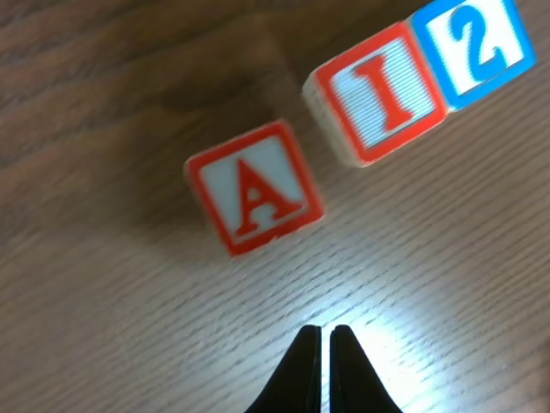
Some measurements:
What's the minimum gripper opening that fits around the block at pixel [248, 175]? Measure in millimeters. 30 mm
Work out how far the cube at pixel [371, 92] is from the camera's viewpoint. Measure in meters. 0.103 m
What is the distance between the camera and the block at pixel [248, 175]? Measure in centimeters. 10.2 cm
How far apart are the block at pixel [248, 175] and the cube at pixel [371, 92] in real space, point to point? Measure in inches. 1.6 in
